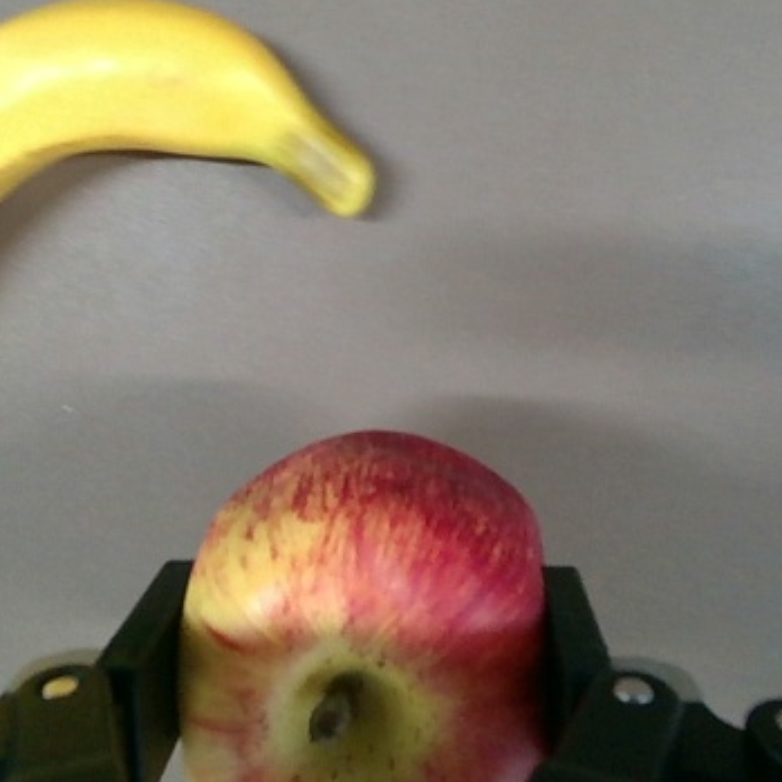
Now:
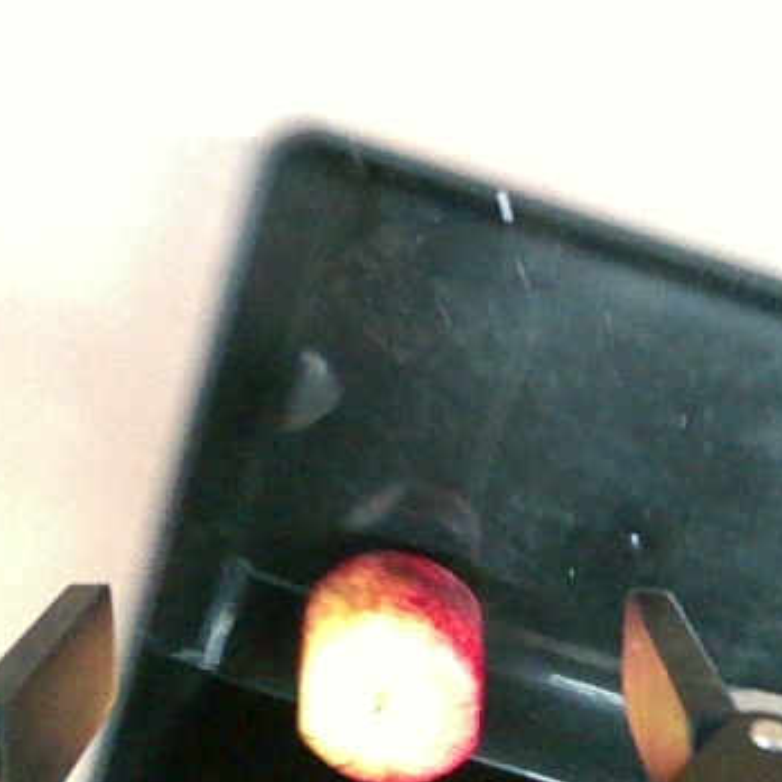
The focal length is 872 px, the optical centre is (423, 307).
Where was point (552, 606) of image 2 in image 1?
out of view
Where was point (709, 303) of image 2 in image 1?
out of view
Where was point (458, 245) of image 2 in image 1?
out of view
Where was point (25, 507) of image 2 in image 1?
out of view
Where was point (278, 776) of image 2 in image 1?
out of view
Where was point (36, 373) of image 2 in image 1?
out of view
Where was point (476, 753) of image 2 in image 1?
out of view
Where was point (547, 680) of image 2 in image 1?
out of view
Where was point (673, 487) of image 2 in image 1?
out of view
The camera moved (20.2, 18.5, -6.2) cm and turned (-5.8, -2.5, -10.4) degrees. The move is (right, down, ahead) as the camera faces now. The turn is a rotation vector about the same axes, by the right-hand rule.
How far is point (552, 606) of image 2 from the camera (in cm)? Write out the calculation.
In image 1: out of view, so can't triangulate
Depth by eye: about 34.0 cm
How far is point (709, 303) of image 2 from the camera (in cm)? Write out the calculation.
In image 1: out of view, so can't triangulate
Depth by eye: about 31.6 cm
